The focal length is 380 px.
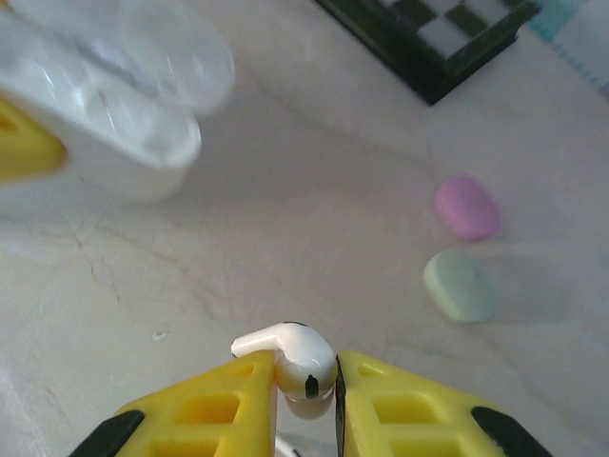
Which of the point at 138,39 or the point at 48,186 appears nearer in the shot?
the point at 138,39

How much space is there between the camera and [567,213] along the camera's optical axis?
1.184 feet

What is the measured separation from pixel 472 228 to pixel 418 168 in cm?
7.8

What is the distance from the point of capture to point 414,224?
0.33 metres

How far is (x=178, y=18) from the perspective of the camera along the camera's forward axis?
0.09 meters

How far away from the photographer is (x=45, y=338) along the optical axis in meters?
0.24

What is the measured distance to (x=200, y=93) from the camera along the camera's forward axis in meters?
0.10

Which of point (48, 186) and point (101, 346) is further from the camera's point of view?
point (48, 186)

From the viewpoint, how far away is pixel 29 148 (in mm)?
90

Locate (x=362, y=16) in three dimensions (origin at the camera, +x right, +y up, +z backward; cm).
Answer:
(6.3, 21.7, -37.8)

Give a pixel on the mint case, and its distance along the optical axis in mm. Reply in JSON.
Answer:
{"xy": [461, 284], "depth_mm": 283}

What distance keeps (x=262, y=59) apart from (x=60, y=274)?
0.26 m

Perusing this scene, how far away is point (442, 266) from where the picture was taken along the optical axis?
28.7cm

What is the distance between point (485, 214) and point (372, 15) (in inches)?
8.84

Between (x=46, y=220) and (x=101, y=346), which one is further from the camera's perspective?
(x=46, y=220)

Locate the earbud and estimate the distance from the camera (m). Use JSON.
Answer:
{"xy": [297, 355], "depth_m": 0.084}

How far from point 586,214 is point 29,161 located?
444 millimetres

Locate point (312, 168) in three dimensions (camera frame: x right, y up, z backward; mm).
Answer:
(11, 54, -329)

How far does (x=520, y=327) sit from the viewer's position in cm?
30.7
